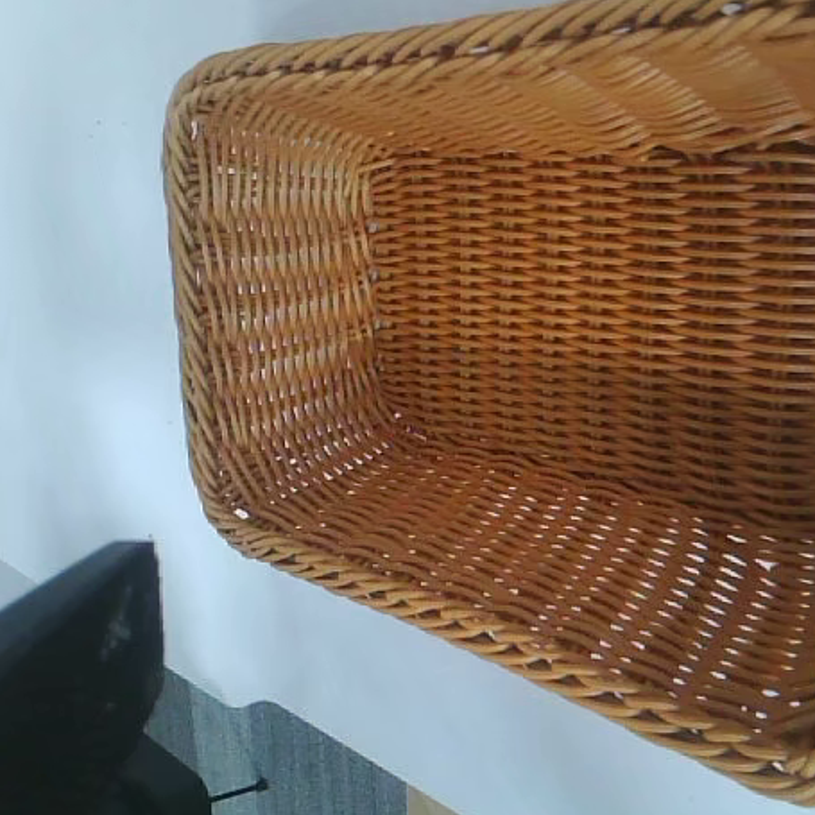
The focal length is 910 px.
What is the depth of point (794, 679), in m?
0.241
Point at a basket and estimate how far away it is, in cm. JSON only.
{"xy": [568, 300], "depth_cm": 33.6}
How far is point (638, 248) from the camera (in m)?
0.315
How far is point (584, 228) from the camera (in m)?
0.325
